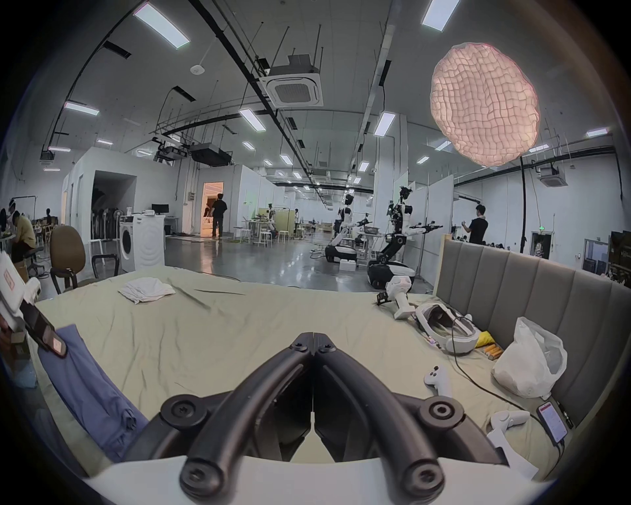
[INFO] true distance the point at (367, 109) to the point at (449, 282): 513.7 cm
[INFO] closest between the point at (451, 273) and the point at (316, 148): the point at (451, 273)
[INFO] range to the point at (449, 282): 85.7 cm
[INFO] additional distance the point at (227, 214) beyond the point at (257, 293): 580.6 cm
